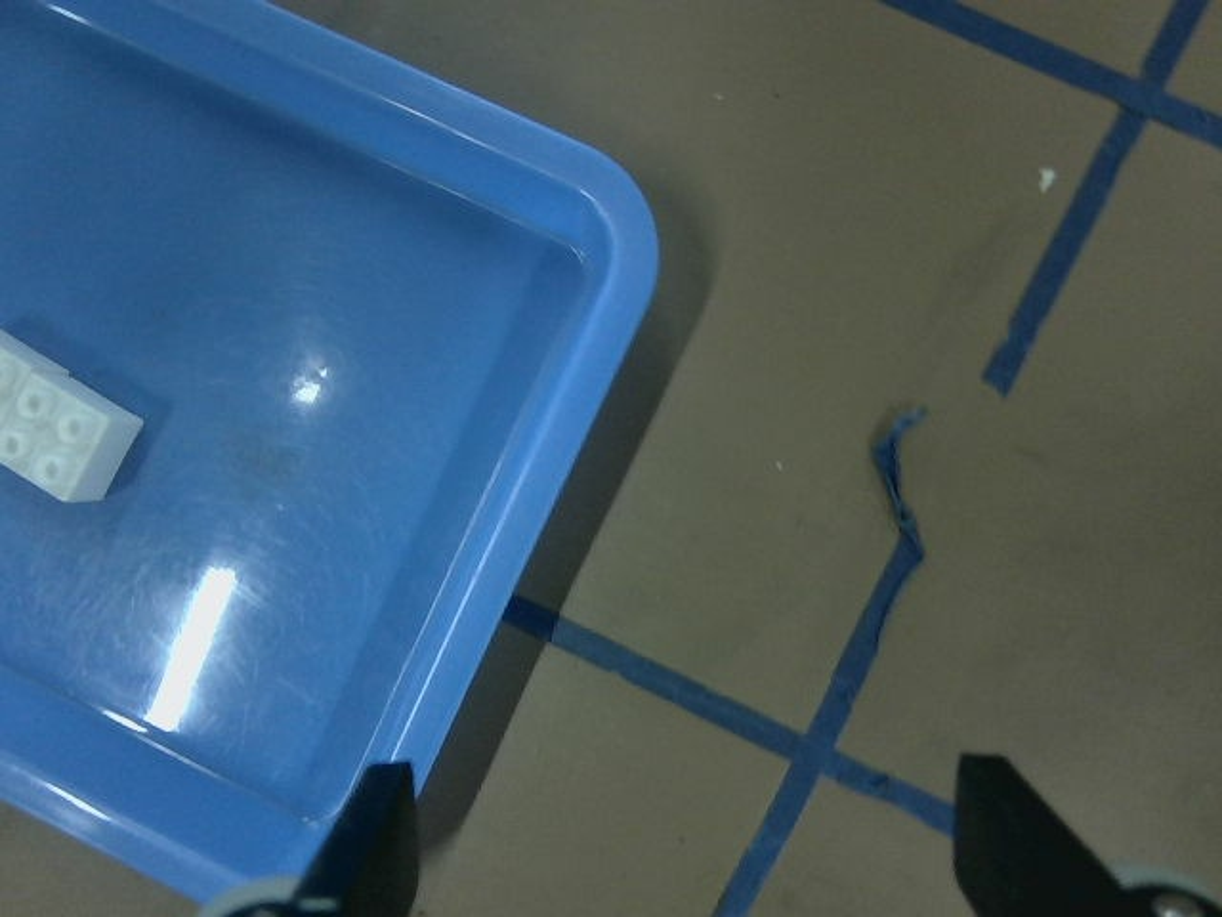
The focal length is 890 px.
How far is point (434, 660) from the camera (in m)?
0.273
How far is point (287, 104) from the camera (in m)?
0.296
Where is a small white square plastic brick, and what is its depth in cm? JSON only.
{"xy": [65, 438], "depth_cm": 29.0}
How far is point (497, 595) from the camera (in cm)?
27.0
